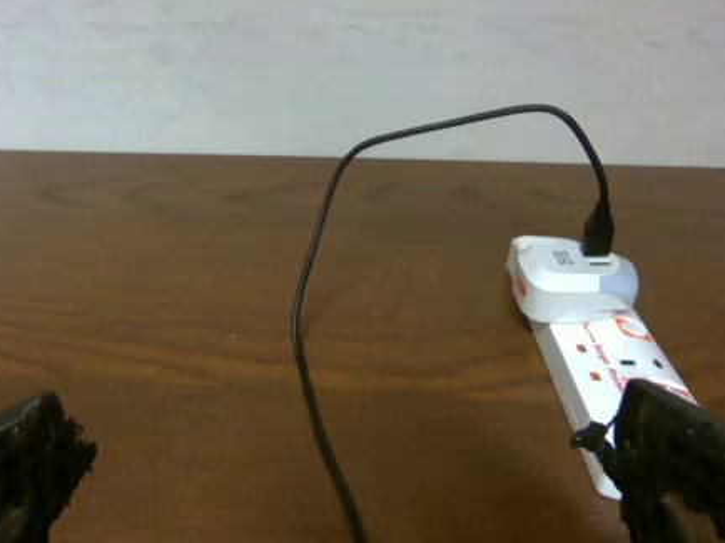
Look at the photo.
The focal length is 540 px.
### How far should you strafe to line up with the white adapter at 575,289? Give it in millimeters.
right by 144

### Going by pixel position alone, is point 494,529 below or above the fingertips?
below

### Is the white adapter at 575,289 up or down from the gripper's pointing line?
down

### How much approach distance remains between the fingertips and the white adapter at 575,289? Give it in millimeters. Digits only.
208

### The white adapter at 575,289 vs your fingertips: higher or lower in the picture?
higher

